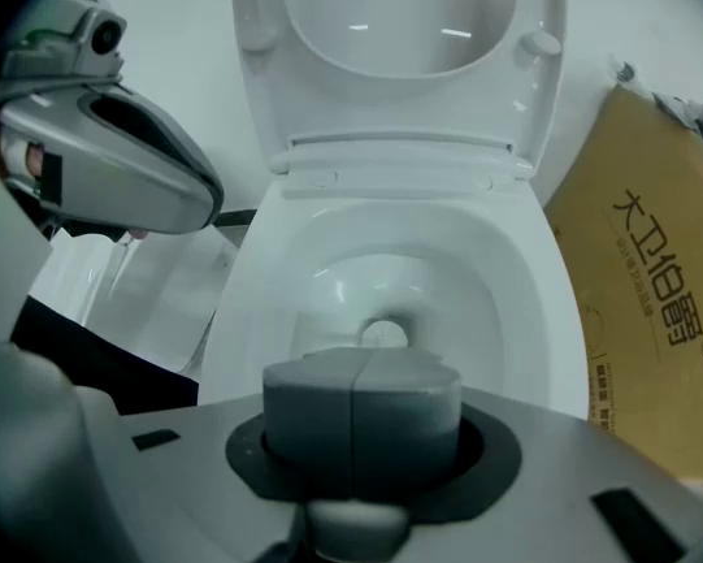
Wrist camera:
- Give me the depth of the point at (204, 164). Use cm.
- That's 7.5 cm.
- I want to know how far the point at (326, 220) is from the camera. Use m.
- Estimated at 0.241 m.
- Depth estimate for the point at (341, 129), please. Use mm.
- The point at (341, 129) sits about 220 mm away.
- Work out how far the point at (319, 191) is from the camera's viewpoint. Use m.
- Close to 0.234 m.
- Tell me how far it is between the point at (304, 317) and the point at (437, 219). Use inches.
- That's roughly 8.7 in.
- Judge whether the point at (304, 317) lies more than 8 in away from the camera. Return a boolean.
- True
